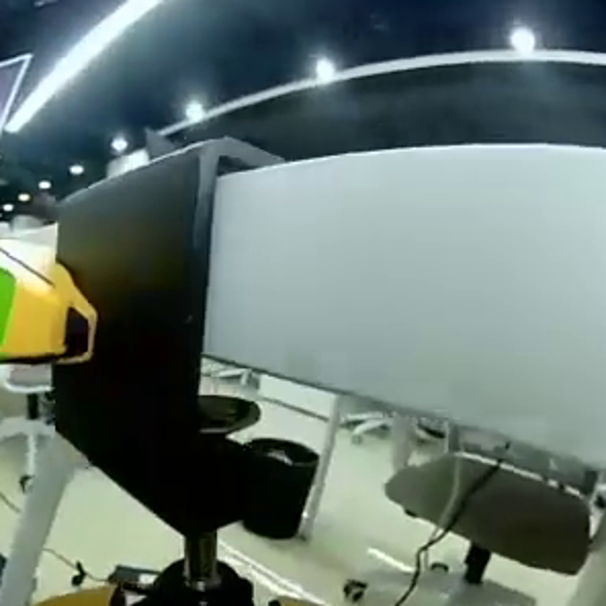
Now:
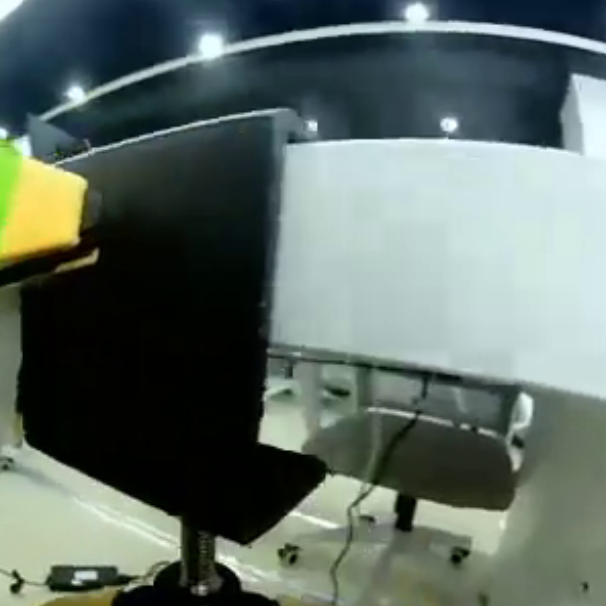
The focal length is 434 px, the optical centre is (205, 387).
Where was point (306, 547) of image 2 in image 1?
[371, 586]
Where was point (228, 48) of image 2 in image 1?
[343, 73]
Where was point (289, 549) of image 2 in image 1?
[355, 586]
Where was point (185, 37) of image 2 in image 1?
[300, 61]
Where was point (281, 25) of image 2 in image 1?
[394, 52]
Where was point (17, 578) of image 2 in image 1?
[80, 570]
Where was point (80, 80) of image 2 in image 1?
[198, 100]
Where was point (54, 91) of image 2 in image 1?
[172, 108]
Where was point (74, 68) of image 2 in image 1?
[191, 88]
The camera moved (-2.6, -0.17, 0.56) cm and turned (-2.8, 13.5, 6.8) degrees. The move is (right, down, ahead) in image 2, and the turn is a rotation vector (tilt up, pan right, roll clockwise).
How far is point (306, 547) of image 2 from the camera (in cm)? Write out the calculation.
In image 1: (371, 586)
Lens distortion: too large to triangulate
Depth by eye ≈ 123.1 cm
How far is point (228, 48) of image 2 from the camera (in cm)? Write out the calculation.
In image 1: (343, 73)
Lens distortion: too large to triangulate
Depth by eye ≈ 267.9 cm
